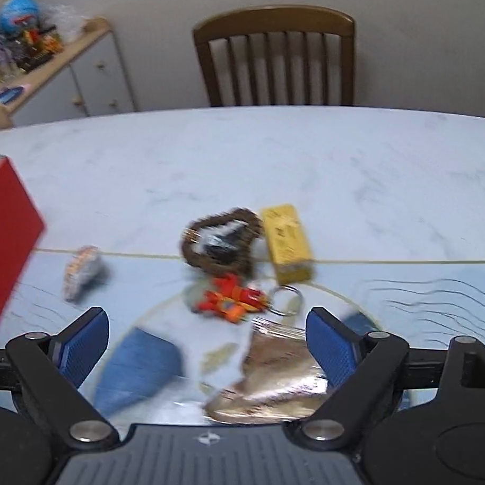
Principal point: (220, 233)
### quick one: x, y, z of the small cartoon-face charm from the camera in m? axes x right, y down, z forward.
(-0.115, 0.048, 0.350)

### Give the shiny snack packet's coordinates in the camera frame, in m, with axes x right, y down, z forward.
(0.043, 0.103, 0.234)

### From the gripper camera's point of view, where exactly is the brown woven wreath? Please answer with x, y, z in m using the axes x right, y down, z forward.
(0.013, 0.018, 0.353)

